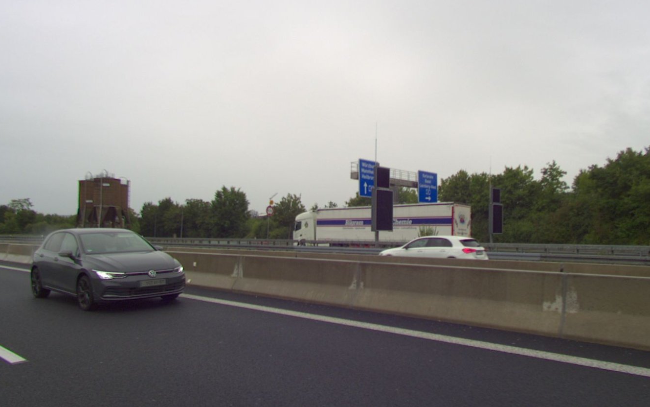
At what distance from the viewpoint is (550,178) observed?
5973cm

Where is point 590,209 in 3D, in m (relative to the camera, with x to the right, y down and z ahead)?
(30.43, 0.63, 54.78)

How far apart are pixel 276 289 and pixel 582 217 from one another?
5300cm

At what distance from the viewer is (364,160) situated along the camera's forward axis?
4647cm

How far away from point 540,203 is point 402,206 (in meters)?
31.2

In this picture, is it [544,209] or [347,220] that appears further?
[544,209]

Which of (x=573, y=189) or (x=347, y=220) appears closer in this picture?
(x=347, y=220)

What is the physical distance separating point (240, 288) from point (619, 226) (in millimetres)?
50099

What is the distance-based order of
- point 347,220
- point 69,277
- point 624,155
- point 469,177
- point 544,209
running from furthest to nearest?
point 469,177 > point 544,209 > point 624,155 > point 347,220 > point 69,277

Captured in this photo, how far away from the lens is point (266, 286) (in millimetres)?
10095

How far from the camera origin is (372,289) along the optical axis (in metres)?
8.33

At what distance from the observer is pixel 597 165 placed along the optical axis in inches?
2095

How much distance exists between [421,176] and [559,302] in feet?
158

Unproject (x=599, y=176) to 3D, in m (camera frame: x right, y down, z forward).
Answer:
(29.45, -2.84, 51.27)

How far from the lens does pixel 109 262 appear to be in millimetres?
9889

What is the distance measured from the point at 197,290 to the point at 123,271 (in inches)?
81.2

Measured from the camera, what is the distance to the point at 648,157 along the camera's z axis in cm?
4857

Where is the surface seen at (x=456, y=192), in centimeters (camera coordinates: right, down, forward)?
(1979, -166, 7255)

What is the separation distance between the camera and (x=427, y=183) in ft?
179

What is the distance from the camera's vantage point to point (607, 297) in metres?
5.89

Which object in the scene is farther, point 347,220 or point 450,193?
point 450,193

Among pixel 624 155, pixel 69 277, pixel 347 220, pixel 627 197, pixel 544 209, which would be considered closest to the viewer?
pixel 69 277

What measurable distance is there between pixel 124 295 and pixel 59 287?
1.14m
